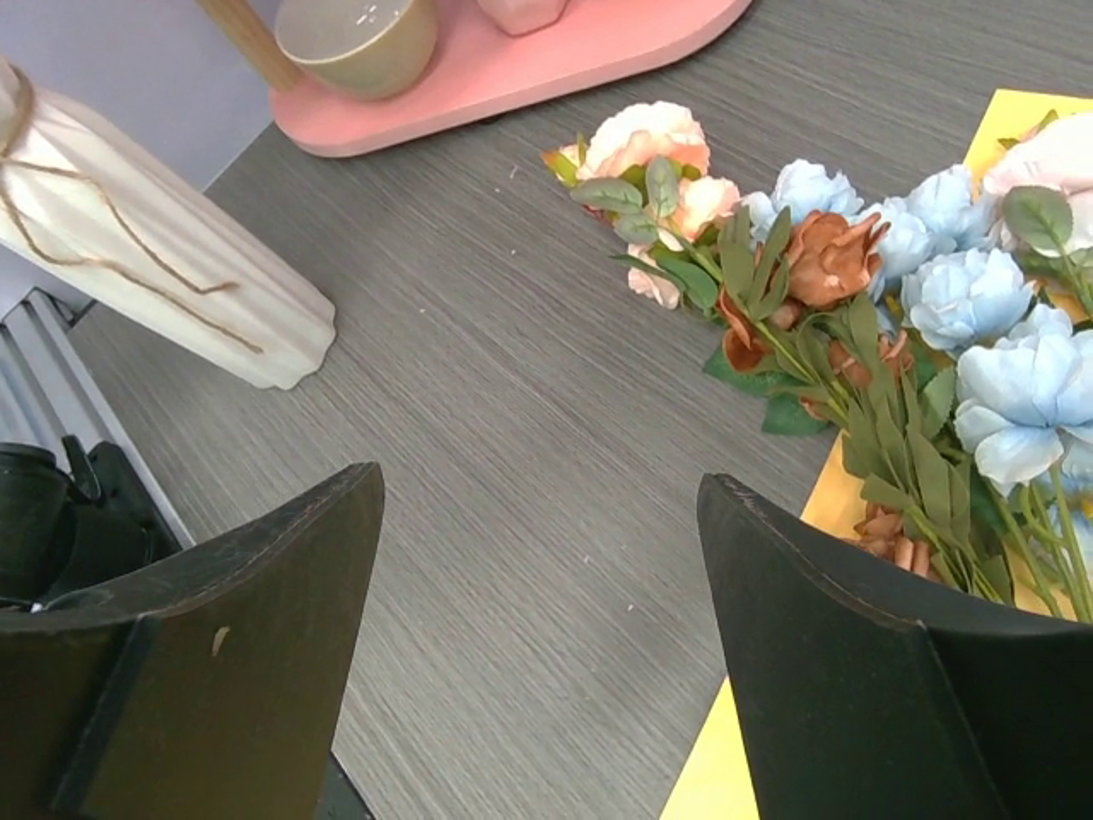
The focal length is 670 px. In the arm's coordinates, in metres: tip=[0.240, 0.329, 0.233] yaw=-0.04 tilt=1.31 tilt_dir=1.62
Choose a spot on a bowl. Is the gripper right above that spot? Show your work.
Bowl: at (366, 50)
Spot straight below the gripper: (677, 611)
Gap right in the image ≈ -0.161 m
Gap up in the image ≈ 0.341 m
Image right, in the arm's axes = (cos(yaw), sin(yaw)) = (cos(-0.04), sin(-0.04)) = (0.999, -0.040)
Image up, in the arm's axes = (-sin(yaw), cos(yaw)) = (0.040, 0.999)
Move = gap right * image right + gap up * image up = -0.161 * (0.999, -0.040) + 0.341 * (0.040, 0.999) = (-0.147, 0.347) m
Target = tip + move = (0.240, 0.329) + (-0.147, 0.347) = (0.093, 0.676) m
Length of the move = sqrt((-0.147)^2 + 0.347^2) = 0.377 m
Lined up (within 0.02 m)? 0.377 >= 0.02, so no
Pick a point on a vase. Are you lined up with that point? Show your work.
Vase: at (96, 212)
Spot straight below the gripper: (677, 611)
Gap right in the image ≈ -0.229 m
Gap up in the image ≈ 0.162 m
Image right, in the arm's axes = (cos(yaw), sin(yaw)) = (cos(-0.04), sin(-0.04)) = (0.999, -0.040)
Image up, in the arm's axes = (-sin(yaw), cos(yaw)) = (0.040, 0.999)
Move = gap right * image right + gap up * image up = -0.229 * (0.999, -0.040) + 0.162 * (0.040, 0.999) = (-0.222, 0.171) m
Target = tip + move = (0.240, 0.329) + (-0.222, 0.171) = (0.018, 0.500) m
Length of the move = sqrt((-0.222)^2 + 0.171^2) = 0.280 m
Lined up (within 0.02 m)? 0.280 >= 0.02, so no
